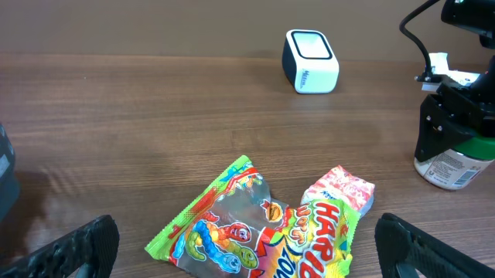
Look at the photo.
Q1. What gripper opening do I need for the white barcode scanner at pixel [310, 64]?
A1. 0.109 meters

